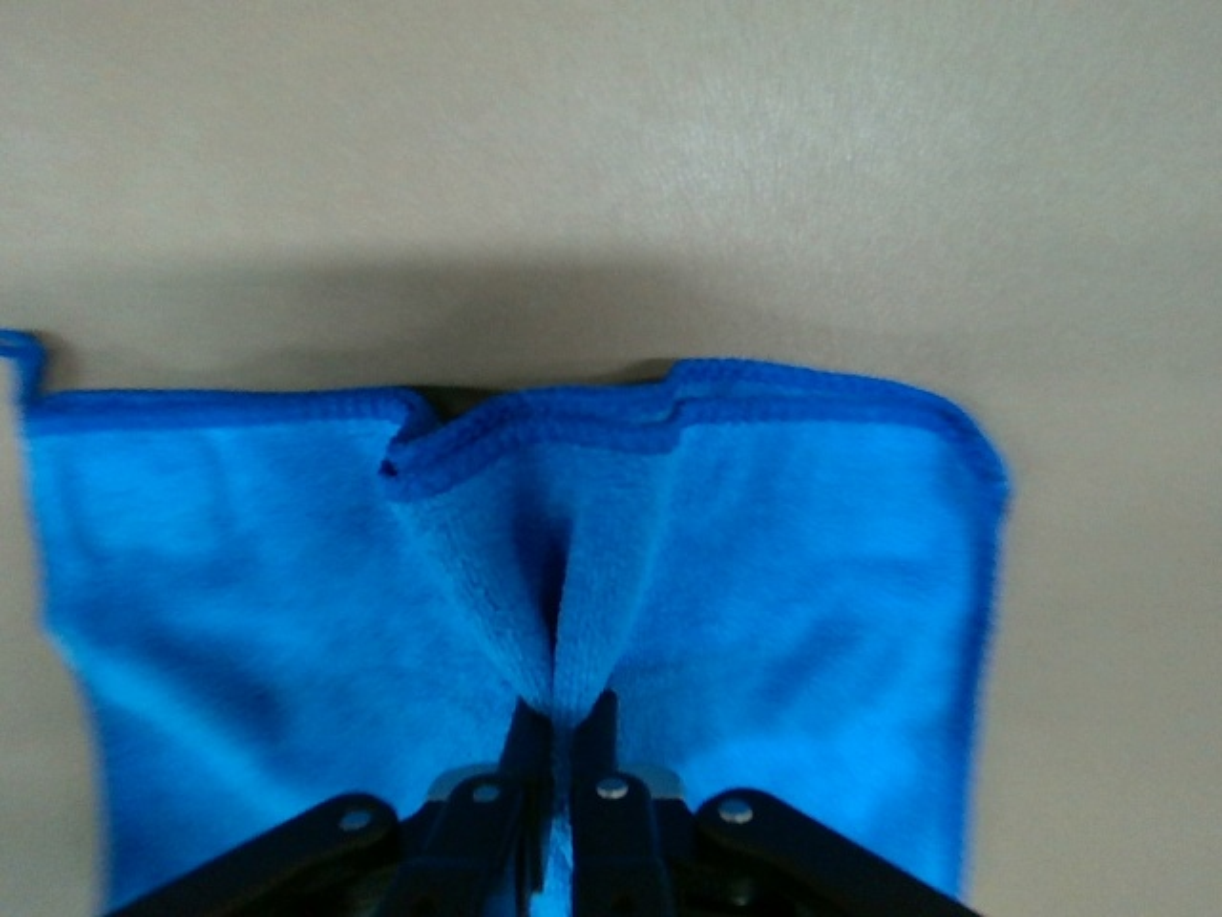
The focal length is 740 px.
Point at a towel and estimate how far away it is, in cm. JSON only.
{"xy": [312, 591], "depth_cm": 16.0}
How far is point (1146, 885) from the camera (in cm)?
18.9
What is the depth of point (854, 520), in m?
0.161
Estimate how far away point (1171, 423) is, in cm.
15.7
